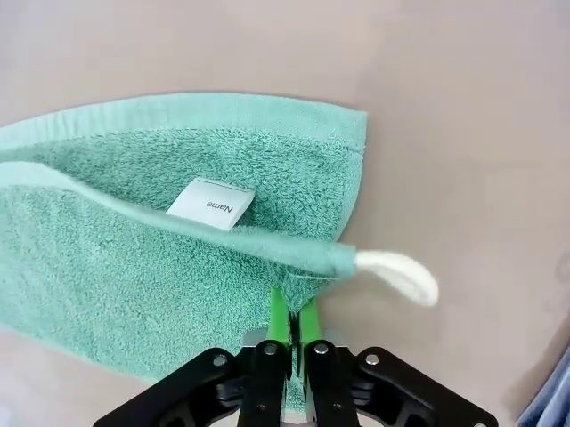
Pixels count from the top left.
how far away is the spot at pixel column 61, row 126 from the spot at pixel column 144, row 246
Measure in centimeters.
about 9.4 cm

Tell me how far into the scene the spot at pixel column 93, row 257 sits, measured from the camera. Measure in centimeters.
about 16.5 cm

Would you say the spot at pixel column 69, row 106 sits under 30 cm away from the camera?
yes

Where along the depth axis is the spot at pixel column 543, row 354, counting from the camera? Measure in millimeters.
about 160 mm

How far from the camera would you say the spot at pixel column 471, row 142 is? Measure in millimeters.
about 131 mm

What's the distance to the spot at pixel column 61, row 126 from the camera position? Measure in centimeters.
about 15.8 cm

